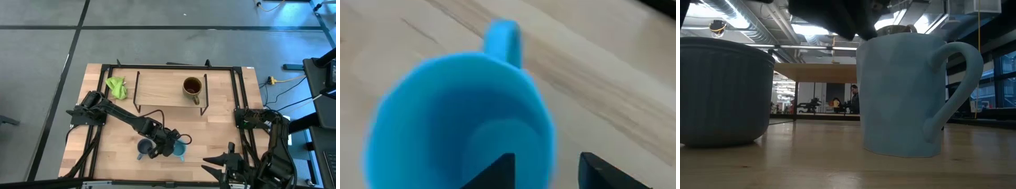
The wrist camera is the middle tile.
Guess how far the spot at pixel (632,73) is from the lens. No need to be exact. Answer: Roughly 21 cm from the viewpoint.
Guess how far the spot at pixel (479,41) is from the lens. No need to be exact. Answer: Roughly 25 cm from the viewpoint.
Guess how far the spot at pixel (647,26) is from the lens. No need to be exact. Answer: Roughly 22 cm from the viewpoint.
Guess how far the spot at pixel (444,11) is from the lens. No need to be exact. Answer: Roughly 27 cm from the viewpoint.
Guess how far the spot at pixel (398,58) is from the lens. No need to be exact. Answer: Roughly 27 cm from the viewpoint.
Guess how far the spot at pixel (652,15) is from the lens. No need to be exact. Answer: Roughly 22 cm from the viewpoint.
